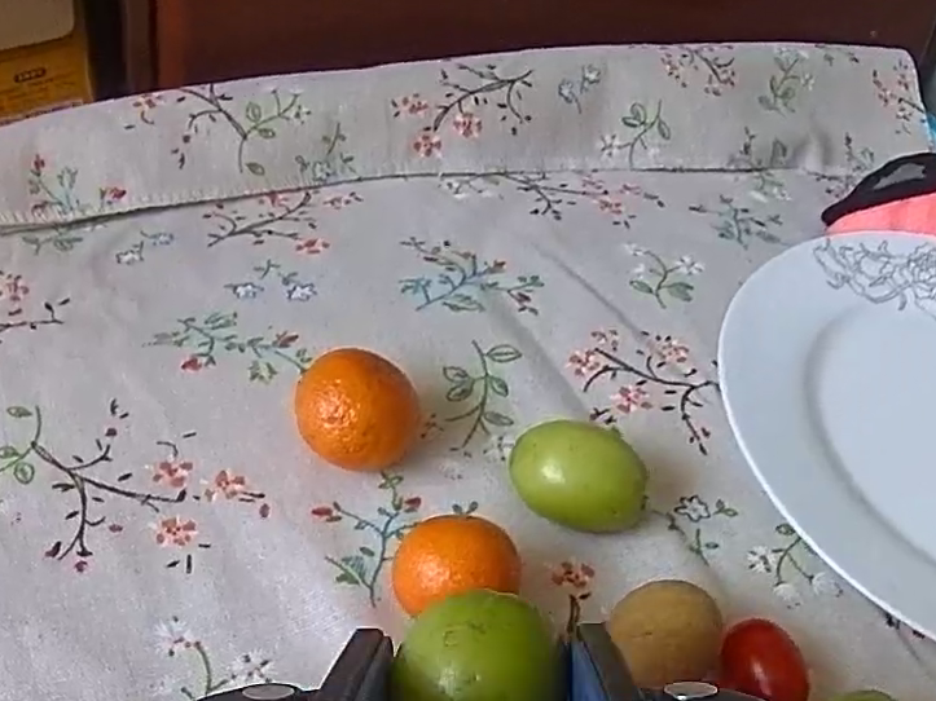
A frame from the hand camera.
If both were identical tools, which would look larger to this wrist camera, the orange at column 354, row 402 or the green fruit at column 475, row 695?
The green fruit
Using top-left origin pixel coordinates, which of the green fruit at column 475, row 695 or the orange at column 354, row 402 has the minimum vertical coordinate?
The orange
Suppose the picture is drawn on a screen starting at its top row. Which shows up first, the orange at column 354, row 402 or the green fruit at column 475, row 695?
The orange
If the two were slid sideways, each keeping its distance from the camera, until they overlapped in the picture, which of the orange at column 354, row 402 or the green fruit at column 475, row 695 would be partly hidden?
The orange
